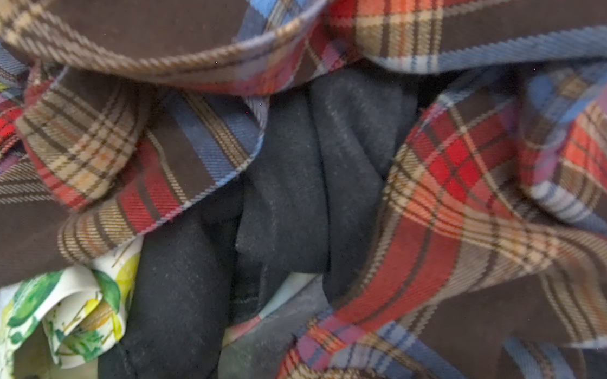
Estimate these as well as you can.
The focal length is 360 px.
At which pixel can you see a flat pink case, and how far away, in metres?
I can't spot any flat pink case.
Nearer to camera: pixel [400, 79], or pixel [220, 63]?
pixel [220, 63]
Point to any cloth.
[176, 347]
